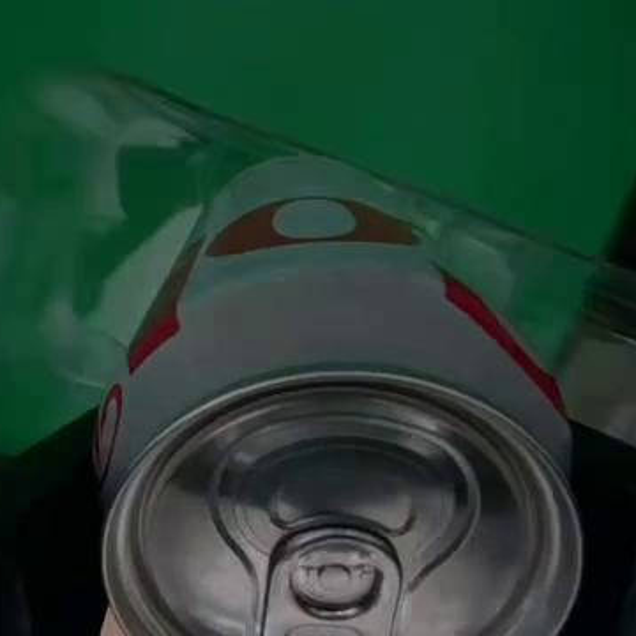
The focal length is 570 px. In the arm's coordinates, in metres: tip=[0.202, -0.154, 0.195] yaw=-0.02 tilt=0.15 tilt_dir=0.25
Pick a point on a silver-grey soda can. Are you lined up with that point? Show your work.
Silver-grey soda can: at (331, 451)
Going straight down, the gripper lands at: (298, 423)
Offset right in the image ≈ -0.003 m
Offset up in the image ≈ 0.013 m (as if seen from straight overhead; perspective puts the point's pixel below the landing spot)
Image right, in the arm's axes = (cos(yaw), sin(yaw)) = (cos(-0.02), sin(-0.02)) = (1.000, -0.020)
Image up, in the arm's axes = (-sin(yaw), cos(yaw)) = (0.020, 1.000)
Move = offset right × image right + offset up × image up = -0.003 × (1.000, -0.020) + 0.013 × (0.020, 1.000) = (-0.003, 0.013) m
Target = tip + move = (0.202, -0.154) + (-0.003, 0.013) = (0.199, -0.141) m
Distance to move = √((-0.003)² + 0.013²) = 0.013 m
Lined up (within 0.02 m)? 0.013 < 0.02, so yes
